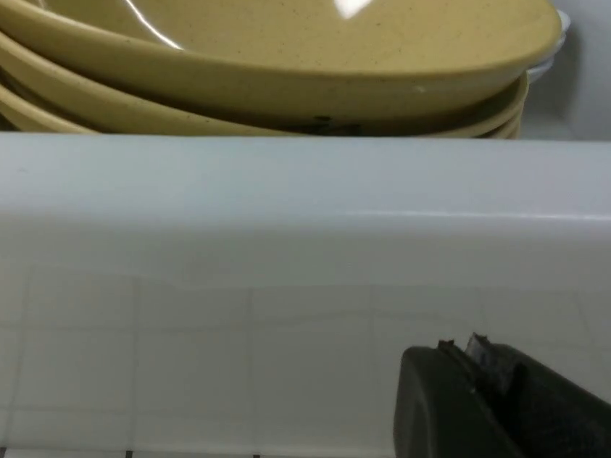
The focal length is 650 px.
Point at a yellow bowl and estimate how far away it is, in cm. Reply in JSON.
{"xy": [285, 45], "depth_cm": 33.3}
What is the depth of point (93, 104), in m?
0.188
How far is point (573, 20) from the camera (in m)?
0.440
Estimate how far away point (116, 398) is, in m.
0.216
